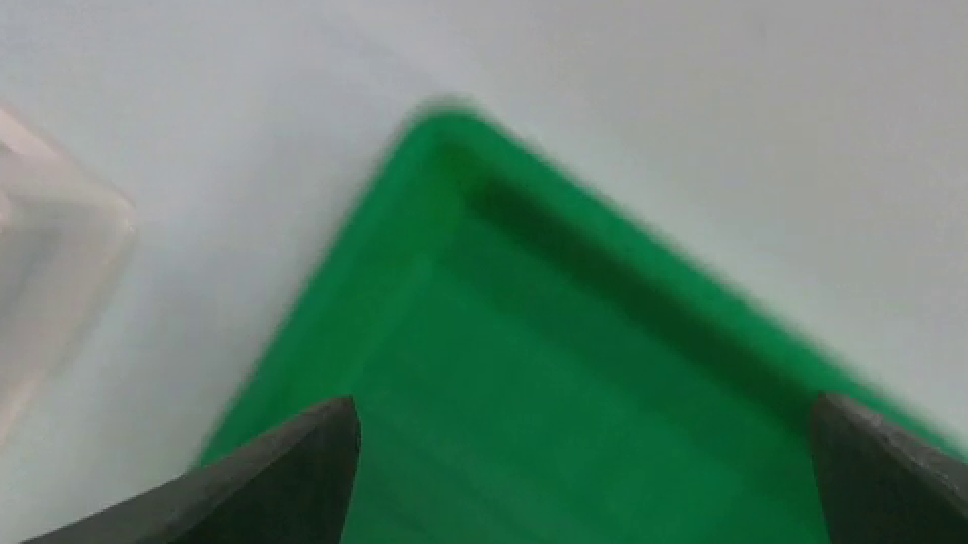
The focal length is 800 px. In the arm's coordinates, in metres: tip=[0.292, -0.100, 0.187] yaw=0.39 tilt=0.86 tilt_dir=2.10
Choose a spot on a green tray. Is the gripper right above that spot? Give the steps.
Green tray: at (552, 469)
Going straight down, the gripper lands at: (663, 315)
Gap right in the picture ≈ -0.047 m
Gap up in the picture ≈ -0.065 m
Picture right, in the arm's axes = (cos(yaw), sin(yaw)) = (cos(0.39), sin(0.39)) = (0.925, 0.380)
Picture up, in the arm's axes = (-sin(yaw), cos(yaw)) = (-0.380, 0.925)
Move = gap right × picture right + gap up × picture up = -0.047 × (0.925, 0.380) + (-0.065) × (-0.380, 0.925) = (-0.019, -0.078) m
New position = tip + move = (0.292, -0.100) + (-0.019, -0.078) = (0.273, -0.178) m
Distance to move = √((-0.019)² + (-0.078)²) = 0.080 m
Lined up (within 0.02 m)? 0.080 ≥ 0.02, so no
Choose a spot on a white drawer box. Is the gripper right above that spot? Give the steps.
White drawer box: at (3, 287)
Going straight down, the gripper lands at: (663, 315)
Gap right in the picture ≈ -0.248 m
Gap up in the picture ≈ 0.013 m
Picture right, in the arm's axes = (cos(yaw), sin(yaw)) = (cos(0.39), sin(0.39)) = (0.925, 0.380)
Picture up, in the arm's axes = (-sin(yaw), cos(yaw)) = (-0.380, 0.925)
Move = gap right × picture right + gap up × picture up = -0.248 × (0.925, 0.380) + 0.013 × (-0.380, 0.925) = (-0.234, -0.082) m
New position = tip + move = (0.292, -0.100) + (-0.234, -0.082) = (0.058, -0.182) m
Distance to move = √((-0.234)² + (-0.082)²) = 0.248 m
Lined up (within 0.02 m)? 0.248 ≥ 0.02, so no
